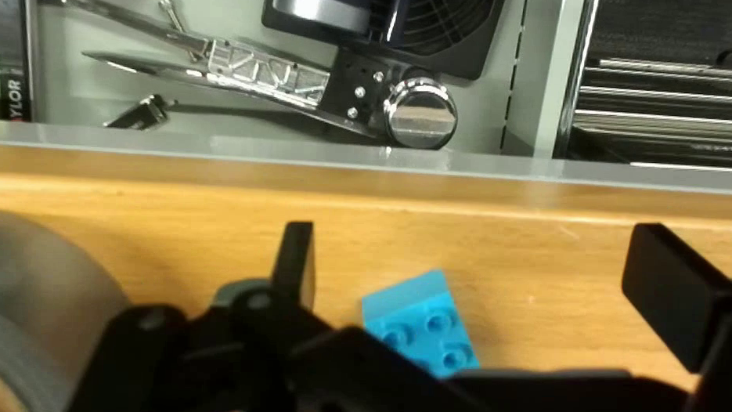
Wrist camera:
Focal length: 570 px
[INFO] pixel (355, 209) depth value: 228 mm
[INFO] pixel (156, 65) z-depth: 333 mm
[INFO] depth of the blue block at (423, 326): 221 mm
